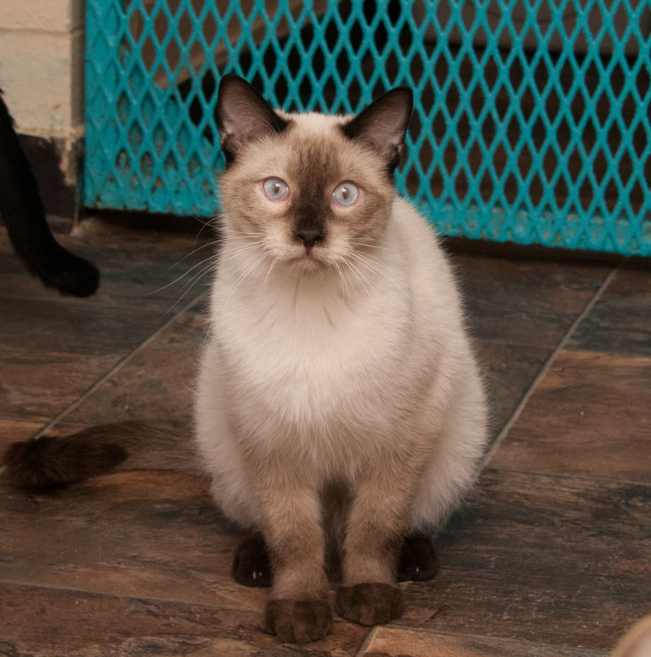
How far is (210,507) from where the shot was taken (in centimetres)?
237

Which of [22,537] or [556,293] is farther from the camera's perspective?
[556,293]

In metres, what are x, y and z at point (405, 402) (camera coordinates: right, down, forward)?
(0.16, 0.15, 1.93)

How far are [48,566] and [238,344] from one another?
0.65m

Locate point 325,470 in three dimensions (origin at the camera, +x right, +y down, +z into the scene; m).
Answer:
(0.00, 0.29, 2.00)

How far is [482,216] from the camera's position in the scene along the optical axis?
399 cm

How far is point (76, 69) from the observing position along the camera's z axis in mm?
4025

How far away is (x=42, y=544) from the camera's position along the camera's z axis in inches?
85.5

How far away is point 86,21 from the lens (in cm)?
398

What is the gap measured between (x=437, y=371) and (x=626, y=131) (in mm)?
2283

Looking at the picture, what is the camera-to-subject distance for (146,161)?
4197 millimetres

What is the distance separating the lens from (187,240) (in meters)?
4.23

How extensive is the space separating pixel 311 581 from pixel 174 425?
699mm

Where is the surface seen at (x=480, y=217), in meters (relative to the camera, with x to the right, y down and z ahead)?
(0.64, -0.46, 3.99)

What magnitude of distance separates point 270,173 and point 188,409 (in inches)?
44.8

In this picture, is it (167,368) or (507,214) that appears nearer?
(167,368)

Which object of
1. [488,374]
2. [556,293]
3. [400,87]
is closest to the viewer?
[400,87]

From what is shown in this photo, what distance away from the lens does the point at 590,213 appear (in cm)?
389

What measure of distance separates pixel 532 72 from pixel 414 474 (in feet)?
8.09

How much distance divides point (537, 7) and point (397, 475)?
8.25ft

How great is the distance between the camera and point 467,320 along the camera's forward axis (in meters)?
3.36

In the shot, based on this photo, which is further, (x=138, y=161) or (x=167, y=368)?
(x=138, y=161)

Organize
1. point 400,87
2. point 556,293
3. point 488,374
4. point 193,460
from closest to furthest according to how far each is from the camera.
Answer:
point 400,87 → point 193,460 → point 488,374 → point 556,293
